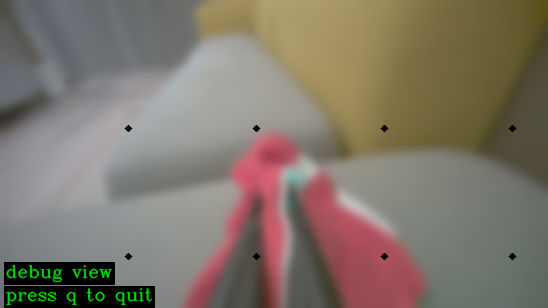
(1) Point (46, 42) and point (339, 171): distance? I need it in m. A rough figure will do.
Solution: 4.05 m
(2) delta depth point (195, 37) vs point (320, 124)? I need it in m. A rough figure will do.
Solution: 2.39 m
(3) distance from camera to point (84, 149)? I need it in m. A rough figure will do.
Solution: 1.24 m
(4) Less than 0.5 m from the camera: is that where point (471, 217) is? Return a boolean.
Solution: True
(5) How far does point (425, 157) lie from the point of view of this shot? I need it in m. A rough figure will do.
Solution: 0.33 m
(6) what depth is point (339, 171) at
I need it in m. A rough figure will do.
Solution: 0.31 m
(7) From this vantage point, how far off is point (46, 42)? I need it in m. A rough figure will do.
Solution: 2.49 m
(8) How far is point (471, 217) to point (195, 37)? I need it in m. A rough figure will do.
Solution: 3.54 m
